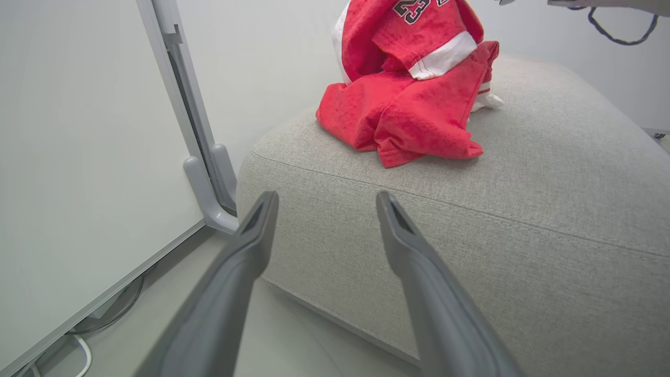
In this picture, how far from the camera is the grey post at pixel (181, 104), in centimetres? A rough figure will do. Approx. 53 cm
Let me know the depth of the surface at (267, 310). Answer in centimetres. A rough figure will do. Approx. 51 cm
Between the surface at (492, 251) and the surface at (417, 286), which is nearer the lens? The surface at (417, 286)
From the camera, how far is the seat at pixel (524, 210), in centimetres? A rough figure will do. Approx. 21 cm
I'd like the distance from the camera to the clothing at pixel (409, 104). Answer in centimetres. A rough figure will do. Approx. 24 cm
What distance is the white wall panel at pixel (78, 156) from the camera at, in centimetres? A rough figure will do. Approx. 40 cm
Quick one: depth of the surface at (307, 196), in centimetres? A rough figure will do. Approx. 30 cm
